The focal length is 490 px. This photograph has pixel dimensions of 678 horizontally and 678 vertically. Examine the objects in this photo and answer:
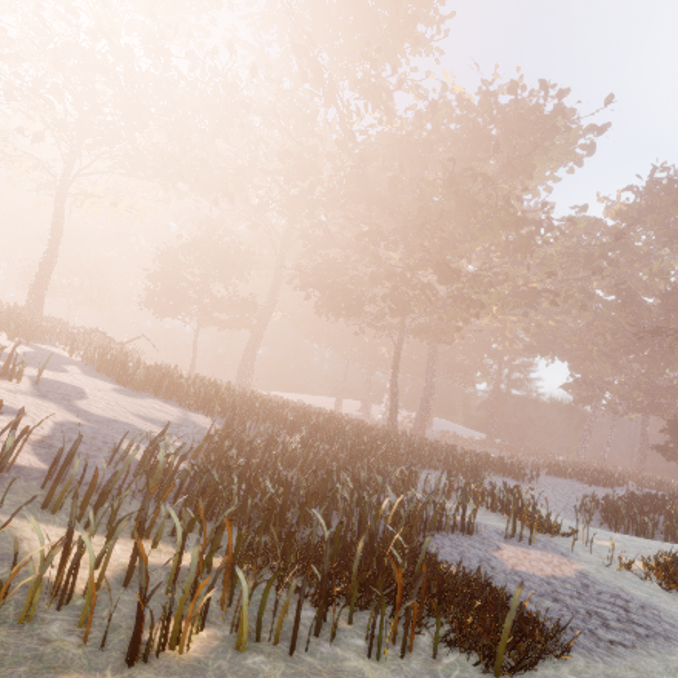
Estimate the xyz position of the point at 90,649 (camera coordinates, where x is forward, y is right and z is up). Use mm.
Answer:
(4277, -2357, -2938)

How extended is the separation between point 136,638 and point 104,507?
402 centimetres

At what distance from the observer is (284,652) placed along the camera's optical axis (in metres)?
4.93

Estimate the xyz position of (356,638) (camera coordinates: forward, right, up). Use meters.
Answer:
(5.53, 0.21, -3.61)

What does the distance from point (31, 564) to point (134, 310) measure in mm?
62719

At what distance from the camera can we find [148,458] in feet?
35.5

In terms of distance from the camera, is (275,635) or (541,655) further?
(541,655)

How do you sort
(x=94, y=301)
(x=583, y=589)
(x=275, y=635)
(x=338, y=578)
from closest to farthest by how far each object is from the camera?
(x=275, y=635), (x=338, y=578), (x=583, y=589), (x=94, y=301)

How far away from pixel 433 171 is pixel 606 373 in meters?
32.6

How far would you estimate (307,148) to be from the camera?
41097mm

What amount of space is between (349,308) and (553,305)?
20.1 m

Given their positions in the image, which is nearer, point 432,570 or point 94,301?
point 432,570

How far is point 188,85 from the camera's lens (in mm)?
30888

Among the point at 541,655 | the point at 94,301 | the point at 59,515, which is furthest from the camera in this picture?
the point at 94,301

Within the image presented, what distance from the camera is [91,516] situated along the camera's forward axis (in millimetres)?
5970

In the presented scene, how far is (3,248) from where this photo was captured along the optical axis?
69779mm

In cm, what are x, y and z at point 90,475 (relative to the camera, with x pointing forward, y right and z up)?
(874, -460, -254)

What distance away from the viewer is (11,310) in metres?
26.6

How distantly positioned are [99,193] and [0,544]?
113ft

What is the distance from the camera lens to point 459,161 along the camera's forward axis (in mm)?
45624

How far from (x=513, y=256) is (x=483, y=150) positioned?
9.28 metres

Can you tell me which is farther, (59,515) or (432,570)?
(432,570)

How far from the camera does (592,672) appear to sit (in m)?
5.57
